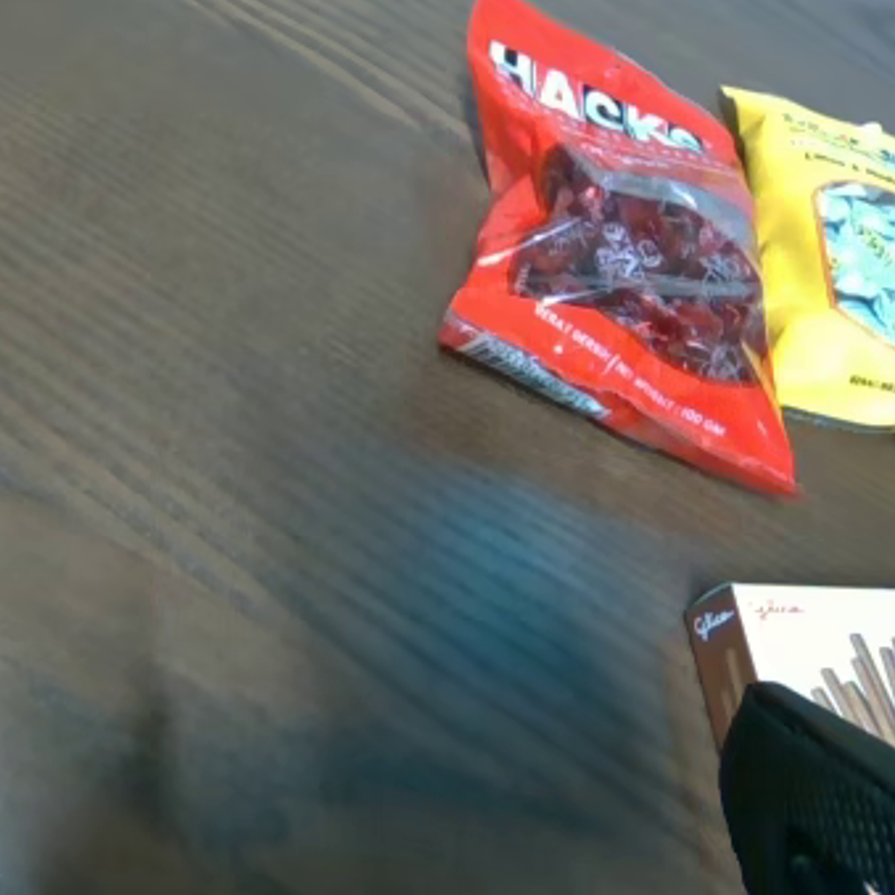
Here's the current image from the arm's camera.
Which sideways error, left or right from the camera's view, does the gripper have when the yellow packet at (891, 302) is the reference?
Options: right | left
left
Of the two sideways gaps around the yellow packet at (891, 302), is the gap to the left border the larger one?
Options: yes | no
yes
Would the red packet at (611, 302) be in the half of this photo touching the neighbouring image if the neighbour went on the right?
Options: no | yes
yes
If you read the photo like a line of Hebrew text, does the red packet at (611, 302) come after or before the middle?
Options: before | after
before
